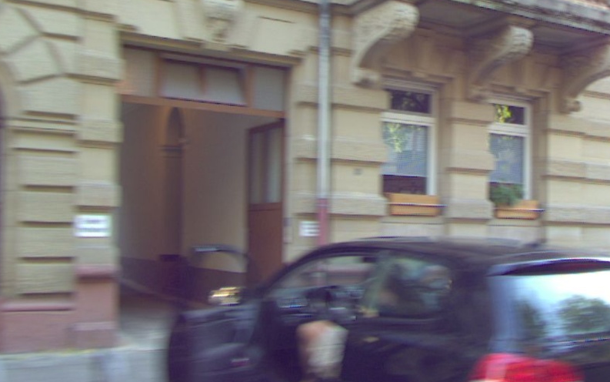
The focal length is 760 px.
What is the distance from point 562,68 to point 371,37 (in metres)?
3.71

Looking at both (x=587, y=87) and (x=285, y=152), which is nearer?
(x=285, y=152)

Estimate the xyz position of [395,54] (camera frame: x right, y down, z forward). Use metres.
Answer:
(1.27, -1.81, 10.48)

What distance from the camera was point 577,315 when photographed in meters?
4.57

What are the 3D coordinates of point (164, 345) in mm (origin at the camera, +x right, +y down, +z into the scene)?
(-1581, 1687, 8695)

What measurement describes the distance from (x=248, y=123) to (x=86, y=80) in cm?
293

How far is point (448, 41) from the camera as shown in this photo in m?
10.9

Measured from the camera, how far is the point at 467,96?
11.0m

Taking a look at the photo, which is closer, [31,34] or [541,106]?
[31,34]

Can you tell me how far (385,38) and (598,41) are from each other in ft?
11.6

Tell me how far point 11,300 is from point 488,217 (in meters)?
6.67

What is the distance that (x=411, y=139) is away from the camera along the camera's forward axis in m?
11.2

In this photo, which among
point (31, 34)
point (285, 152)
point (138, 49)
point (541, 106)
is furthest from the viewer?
point (541, 106)

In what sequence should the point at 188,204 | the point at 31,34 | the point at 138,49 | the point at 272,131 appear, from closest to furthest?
the point at 31,34 < the point at 138,49 < the point at 272,131 < the point at 188,204

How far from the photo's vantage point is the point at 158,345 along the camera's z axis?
8.68 m

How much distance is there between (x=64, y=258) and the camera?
8651 millimetres

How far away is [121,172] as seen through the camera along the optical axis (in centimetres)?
1854

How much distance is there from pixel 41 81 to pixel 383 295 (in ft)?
17.2

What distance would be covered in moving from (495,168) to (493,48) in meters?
2.27

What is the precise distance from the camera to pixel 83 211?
8.77 m

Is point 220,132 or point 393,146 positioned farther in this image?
point 220,132

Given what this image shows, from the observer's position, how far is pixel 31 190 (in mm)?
8488

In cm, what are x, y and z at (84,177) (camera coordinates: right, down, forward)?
(-247, -14, 877)
